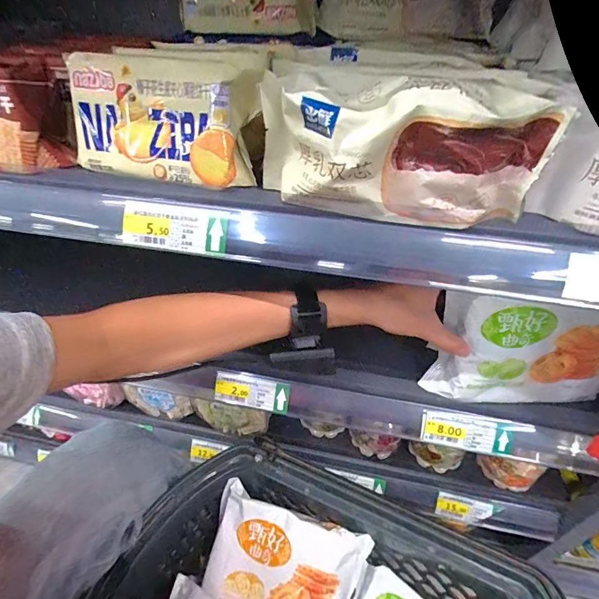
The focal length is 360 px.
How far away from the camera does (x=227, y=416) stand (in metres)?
0.570

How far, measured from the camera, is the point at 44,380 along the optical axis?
0.875 feet

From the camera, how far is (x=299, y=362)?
1.451 feet

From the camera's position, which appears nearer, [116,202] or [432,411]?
[116,202]

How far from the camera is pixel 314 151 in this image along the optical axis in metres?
0.267

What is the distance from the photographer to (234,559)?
462 millimetres

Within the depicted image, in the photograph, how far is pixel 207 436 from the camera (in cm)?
60.6

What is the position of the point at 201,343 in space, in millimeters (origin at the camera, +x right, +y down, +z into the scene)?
(-92, 42, 343)

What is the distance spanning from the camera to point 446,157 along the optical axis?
0.811 feet

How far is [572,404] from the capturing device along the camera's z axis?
0.411 m

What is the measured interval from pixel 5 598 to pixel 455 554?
453mm

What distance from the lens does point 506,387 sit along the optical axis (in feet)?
1.337

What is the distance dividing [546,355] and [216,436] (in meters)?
0.487

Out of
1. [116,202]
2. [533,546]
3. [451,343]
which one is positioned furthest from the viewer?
[533,546]

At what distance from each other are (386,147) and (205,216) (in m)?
0.156

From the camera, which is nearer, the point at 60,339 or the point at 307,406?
the point at 60,339

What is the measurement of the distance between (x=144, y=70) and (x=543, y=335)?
43.9cm

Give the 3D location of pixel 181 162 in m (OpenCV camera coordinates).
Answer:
(-0.102, -0.117, 0.313)

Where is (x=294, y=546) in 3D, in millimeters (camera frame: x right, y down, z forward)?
(-7, 305, 449)

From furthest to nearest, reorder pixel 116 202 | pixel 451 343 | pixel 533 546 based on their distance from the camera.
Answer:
pixel 533 546 → pixel 451 343 → pixel 116 202

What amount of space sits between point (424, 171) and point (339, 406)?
287 millimetres

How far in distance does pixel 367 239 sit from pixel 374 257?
0.015 m

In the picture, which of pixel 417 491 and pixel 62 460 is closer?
pixel 62 460
